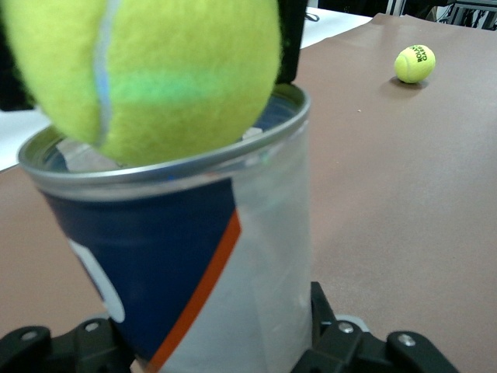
**Question:** For the next grasp on the tennis ball @ (147, 81), shift left or shift right?
**Answer:** Left

**Question:** For the fingertips to meet the can @ (192, 246), what sideways, vertical and forward/back shift is required in centimeters? Spell it out.
**Answer:** Zero centimetres left, six centimetres up, nine centimetres back

**Question:** Estimate the vertical offset, in the end effector's frame, from the end-effector axis to the tennis ball @ (147, 81). Use centimeters. Spell it out.
**Answer:** Nine centimetres up

